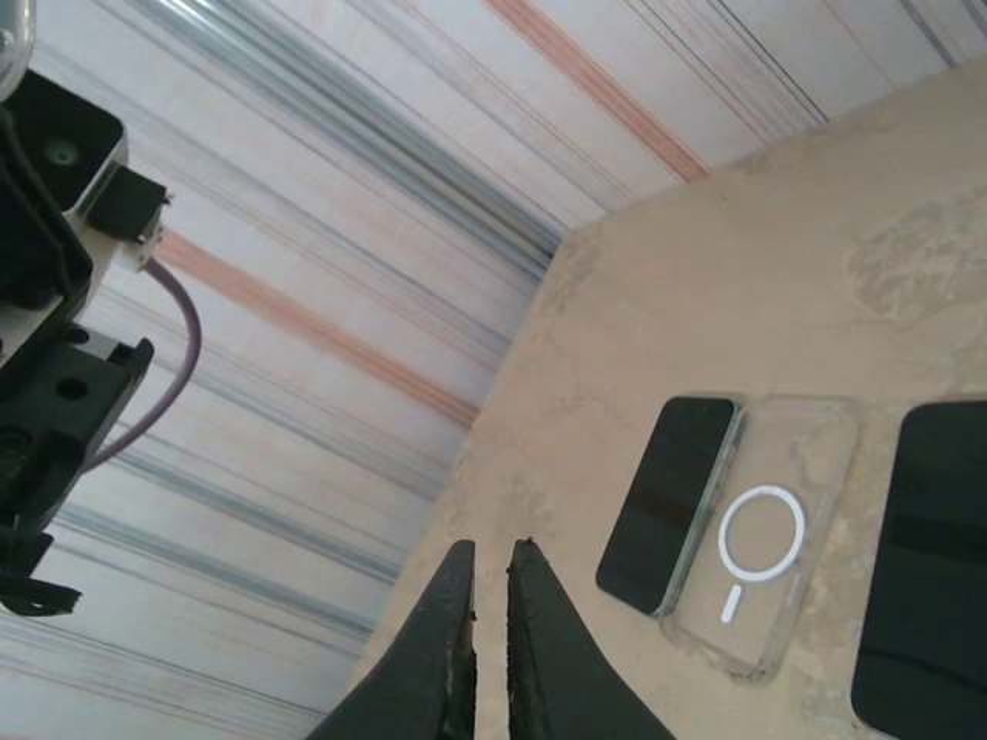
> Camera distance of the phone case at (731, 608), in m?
The phone case at (731, 608) sits about 0.327 m away.
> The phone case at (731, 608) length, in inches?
I'd say 6.3 in.
